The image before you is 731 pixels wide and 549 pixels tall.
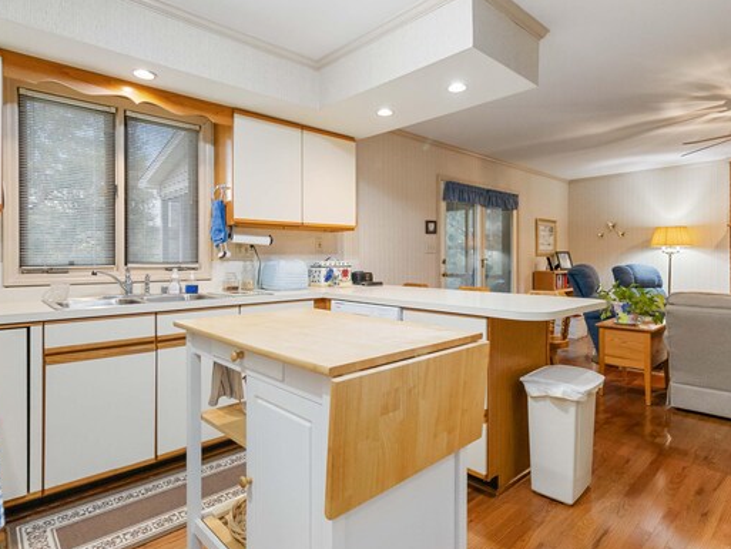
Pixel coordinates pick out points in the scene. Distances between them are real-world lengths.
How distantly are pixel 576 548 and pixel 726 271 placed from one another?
6.15m

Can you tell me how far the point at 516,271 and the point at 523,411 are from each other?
14.0 ft

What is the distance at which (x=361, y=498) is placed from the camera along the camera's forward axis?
111 centimetres

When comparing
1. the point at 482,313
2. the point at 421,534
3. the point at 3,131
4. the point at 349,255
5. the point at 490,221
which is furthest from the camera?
the point at 490,221

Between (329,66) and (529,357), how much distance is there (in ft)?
7.62

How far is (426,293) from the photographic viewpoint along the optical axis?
3036 mm

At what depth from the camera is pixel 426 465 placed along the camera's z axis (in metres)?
1.28

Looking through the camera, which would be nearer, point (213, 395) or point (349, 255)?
point (213, 395)

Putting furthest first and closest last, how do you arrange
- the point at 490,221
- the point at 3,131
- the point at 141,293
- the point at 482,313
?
the point at 490,221, the point at 141,293, the point at 3,131, the point at 482,313

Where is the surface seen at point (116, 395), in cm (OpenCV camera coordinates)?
(-130, 63, 235)

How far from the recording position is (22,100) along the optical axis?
8.51 ft

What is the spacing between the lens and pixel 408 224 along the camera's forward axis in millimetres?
4825

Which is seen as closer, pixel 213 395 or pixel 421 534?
pixel 421 534

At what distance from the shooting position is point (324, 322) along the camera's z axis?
1.70 meters

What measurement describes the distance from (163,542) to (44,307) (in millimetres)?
1283

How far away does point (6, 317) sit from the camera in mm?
2031

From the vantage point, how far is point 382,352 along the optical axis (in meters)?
1.18

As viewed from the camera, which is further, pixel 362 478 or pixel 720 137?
pixel 720 137

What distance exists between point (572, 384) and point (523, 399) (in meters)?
0.38

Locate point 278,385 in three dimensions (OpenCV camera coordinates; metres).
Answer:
(-0.24, 0.31, 1.24)

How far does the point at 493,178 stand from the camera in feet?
19.9

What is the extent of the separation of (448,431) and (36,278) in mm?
2562

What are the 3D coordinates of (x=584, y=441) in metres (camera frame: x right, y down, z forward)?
(1.08, 0.82, 2.20)
